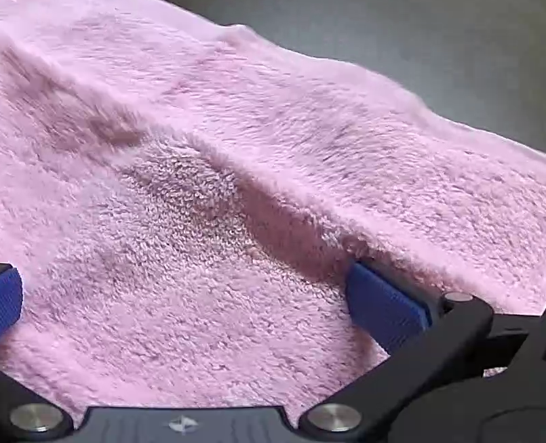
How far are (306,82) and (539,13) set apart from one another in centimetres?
18.0

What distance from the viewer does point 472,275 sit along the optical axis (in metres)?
0.13

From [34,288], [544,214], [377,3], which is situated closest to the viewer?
[34,288]

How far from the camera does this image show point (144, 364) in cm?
12.5

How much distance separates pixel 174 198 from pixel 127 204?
14mm

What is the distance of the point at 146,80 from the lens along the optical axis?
166 millimetres

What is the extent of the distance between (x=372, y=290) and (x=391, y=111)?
3.44 inches

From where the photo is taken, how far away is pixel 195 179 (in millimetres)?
144

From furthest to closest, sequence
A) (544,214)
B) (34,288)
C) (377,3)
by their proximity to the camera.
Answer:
(377,3) → (544,214) → (34,288)

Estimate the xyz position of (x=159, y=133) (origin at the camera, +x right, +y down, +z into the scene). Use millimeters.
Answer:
(-35, -27, 151)

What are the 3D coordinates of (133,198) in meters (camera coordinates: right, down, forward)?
(-0.041, -0.007, 0.145)

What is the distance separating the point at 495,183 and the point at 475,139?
0.02m

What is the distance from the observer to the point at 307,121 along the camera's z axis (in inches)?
6.71

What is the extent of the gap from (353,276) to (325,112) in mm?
70

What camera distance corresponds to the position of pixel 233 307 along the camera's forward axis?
131 millimetres

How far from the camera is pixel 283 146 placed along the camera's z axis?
0.16 m

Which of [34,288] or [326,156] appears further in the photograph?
[326,156]

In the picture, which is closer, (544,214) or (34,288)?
(34,288)

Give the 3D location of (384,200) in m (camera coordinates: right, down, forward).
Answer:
(0.031, -0.005, 0.140)

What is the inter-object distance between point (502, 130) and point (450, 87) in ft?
0.10

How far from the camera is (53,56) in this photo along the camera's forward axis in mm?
191

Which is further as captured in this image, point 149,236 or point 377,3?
point 377,3

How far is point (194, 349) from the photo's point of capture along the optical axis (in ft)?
0.42
